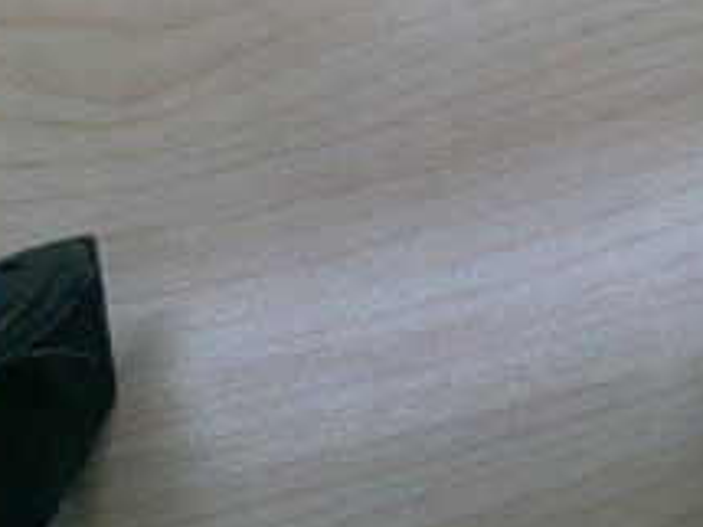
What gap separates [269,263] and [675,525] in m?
0.064

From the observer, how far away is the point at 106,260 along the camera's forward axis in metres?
0.106

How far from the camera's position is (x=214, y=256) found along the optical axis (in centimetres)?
10.5

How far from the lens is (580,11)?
120 mm

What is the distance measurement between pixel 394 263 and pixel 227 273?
24mm

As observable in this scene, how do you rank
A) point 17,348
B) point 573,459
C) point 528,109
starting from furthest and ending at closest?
point 528,109 → point 573,459 → point 17,348

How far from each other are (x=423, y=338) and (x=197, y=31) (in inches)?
2.59

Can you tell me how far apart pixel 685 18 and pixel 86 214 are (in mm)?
104

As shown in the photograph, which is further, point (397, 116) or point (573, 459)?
point (397, 116)

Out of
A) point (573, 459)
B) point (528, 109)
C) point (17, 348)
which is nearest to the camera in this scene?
point (17, 348)

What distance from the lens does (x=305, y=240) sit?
10.5 centimetres

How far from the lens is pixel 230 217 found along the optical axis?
0.108 metres

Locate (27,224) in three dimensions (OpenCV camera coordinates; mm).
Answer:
(-48, -6, 109)

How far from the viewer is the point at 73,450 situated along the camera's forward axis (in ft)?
0.259

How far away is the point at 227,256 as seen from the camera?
10.5 cm

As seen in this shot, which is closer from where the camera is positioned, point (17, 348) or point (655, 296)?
point (17, 348)

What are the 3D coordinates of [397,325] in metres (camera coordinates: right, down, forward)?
(0.007, 0.009, 0.100)

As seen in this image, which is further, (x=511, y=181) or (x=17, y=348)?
(x=511, y=181)

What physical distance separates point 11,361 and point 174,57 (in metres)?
0.068

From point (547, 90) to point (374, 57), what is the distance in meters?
0.029

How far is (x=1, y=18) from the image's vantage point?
0.124 metres

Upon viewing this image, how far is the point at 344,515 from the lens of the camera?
0.298 ft

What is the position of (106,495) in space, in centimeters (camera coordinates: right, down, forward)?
(-3.1, 3.0, 9.3)
